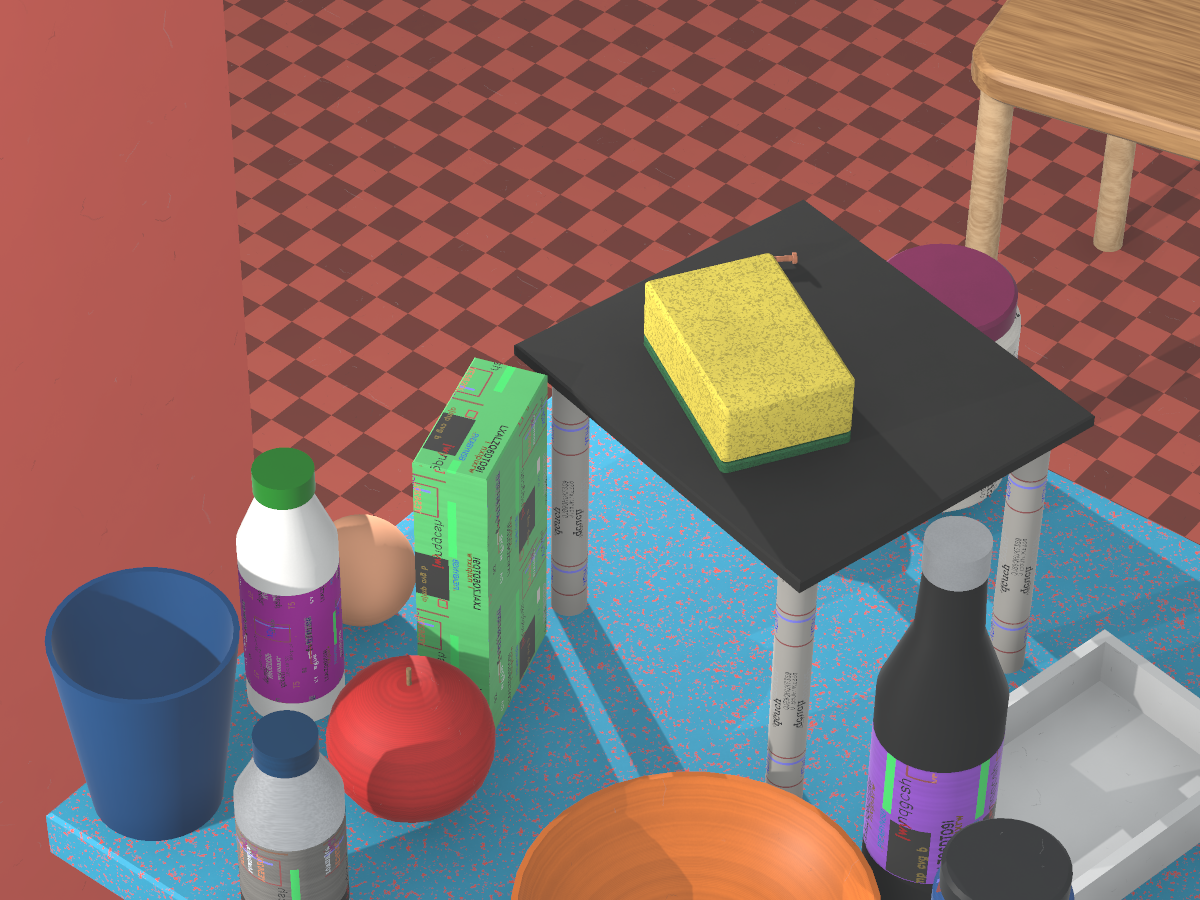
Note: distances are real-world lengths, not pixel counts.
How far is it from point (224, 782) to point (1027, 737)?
396 mm

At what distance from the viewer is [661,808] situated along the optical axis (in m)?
1.764

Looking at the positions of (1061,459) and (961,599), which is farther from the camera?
(1061,459)

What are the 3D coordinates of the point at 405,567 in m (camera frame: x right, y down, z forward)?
(-0.098, 0.059, 1.868)

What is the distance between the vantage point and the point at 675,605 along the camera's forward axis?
190.8 cm

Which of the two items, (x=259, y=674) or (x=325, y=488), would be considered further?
(x=325, y=488)

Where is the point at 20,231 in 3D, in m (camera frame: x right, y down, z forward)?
(-0.340, -0.128, 2.180)

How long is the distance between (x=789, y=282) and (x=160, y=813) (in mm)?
392

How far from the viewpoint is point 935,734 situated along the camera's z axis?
64.99 inches

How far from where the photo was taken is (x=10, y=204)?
216.2 centimetres

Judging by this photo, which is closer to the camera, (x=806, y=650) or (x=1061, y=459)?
(x=806, y=650)

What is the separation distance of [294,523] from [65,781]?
0.766m

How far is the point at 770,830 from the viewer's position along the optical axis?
5.768 feet

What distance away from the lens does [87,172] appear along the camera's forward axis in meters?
2.209

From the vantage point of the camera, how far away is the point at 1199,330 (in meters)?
3.460

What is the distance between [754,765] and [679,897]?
3.85 inches

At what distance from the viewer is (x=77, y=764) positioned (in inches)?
97.63

